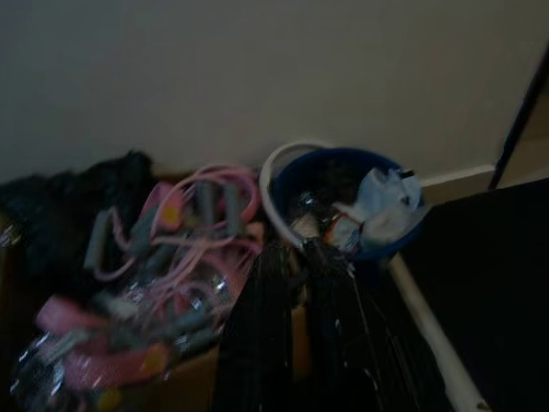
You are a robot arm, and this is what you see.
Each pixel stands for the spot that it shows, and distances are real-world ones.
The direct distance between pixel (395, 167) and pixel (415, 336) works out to 377 millimetres.
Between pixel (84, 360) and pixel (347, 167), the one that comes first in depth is pixel (84, 360).
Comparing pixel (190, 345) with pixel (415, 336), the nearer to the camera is pixel (190, 345).
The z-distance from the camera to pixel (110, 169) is 736 millimetres.
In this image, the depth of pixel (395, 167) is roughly 801 millimetres.
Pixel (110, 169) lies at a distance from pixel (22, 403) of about 411 millimetres.
